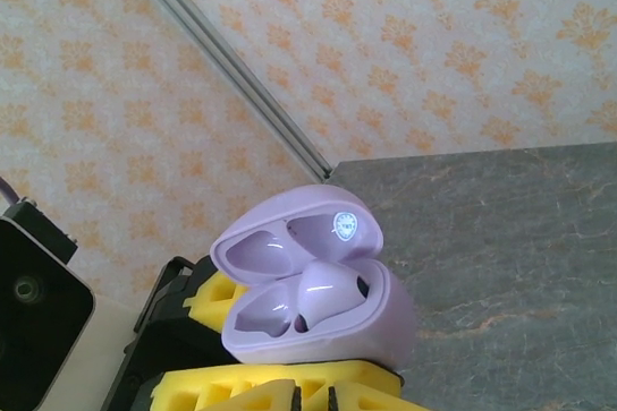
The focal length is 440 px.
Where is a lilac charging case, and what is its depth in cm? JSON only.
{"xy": [304, 224], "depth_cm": 10.7}
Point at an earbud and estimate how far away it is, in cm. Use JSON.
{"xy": [331, 289], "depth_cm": 9.9}
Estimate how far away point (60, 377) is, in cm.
13.3
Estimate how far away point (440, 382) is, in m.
0.485
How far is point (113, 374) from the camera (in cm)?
14.6
